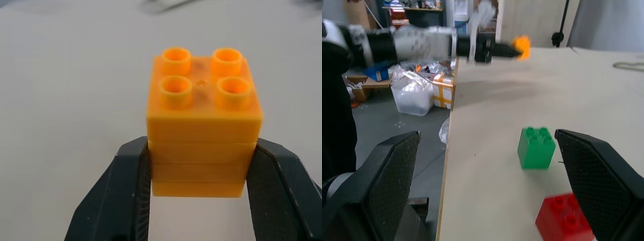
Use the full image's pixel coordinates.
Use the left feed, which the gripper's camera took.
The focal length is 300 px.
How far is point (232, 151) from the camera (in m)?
0.087
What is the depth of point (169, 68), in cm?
9.2
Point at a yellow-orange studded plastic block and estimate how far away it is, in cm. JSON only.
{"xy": [203, 123], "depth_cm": 8.1}
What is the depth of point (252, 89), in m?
0.088
